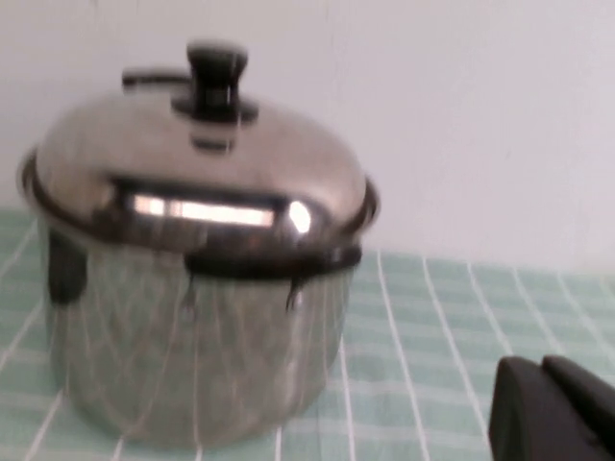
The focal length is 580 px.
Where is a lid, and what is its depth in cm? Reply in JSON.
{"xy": [174, 163], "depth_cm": 31.4}
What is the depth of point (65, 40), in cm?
51.9
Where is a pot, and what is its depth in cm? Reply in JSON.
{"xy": [204, 215], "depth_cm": 29.8}
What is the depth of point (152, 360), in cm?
32.7
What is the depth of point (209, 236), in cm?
29.5
